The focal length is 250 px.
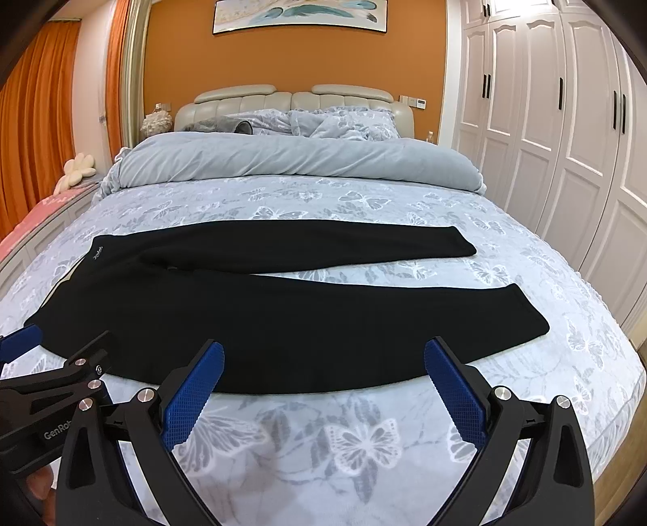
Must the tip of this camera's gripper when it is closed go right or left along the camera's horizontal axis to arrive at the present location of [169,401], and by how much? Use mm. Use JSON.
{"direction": "left", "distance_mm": 53}

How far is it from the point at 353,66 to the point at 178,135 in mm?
1460

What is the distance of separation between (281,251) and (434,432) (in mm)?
349

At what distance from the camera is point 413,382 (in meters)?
0.24

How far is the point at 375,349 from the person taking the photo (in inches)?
10.65

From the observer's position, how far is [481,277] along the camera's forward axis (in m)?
0.40

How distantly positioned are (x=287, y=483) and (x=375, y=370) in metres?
0.15

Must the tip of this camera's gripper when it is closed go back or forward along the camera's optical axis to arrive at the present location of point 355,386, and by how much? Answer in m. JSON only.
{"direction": "forward", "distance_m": 0.106}

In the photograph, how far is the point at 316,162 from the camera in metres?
0.87

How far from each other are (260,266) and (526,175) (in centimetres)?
167.7

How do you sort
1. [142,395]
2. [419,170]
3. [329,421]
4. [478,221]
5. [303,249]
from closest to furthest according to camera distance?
[142,395] → [329,421] → [303,249] → [478,221] → [419,170]

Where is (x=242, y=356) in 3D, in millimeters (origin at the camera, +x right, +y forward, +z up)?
(-90, 253, -92)

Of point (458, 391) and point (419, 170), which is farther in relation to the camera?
point (419, 170)

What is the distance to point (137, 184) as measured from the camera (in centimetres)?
85.5

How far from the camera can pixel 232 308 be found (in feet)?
1.01

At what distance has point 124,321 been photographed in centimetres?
26.5

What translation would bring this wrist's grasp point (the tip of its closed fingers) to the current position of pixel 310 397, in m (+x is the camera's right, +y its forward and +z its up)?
(-0.015, 0.098, -0.088)

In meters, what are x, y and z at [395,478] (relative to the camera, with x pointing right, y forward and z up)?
(0.061, 0.157, -0.179)

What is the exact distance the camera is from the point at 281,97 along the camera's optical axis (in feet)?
4.92

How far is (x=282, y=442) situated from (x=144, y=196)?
0.96 metres

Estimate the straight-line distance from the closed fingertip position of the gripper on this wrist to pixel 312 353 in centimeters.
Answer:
14.5

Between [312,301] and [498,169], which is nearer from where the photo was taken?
[312,301]

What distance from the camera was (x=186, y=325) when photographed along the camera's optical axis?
27.8 cm

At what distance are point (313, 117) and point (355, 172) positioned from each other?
1.961 ft

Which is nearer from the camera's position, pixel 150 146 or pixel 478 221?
pixel 478 221

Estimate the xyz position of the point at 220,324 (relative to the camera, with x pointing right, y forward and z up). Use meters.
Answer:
(-0.129, 0.286, -0.064)

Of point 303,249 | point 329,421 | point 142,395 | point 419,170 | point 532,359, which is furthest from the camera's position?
point 419,170
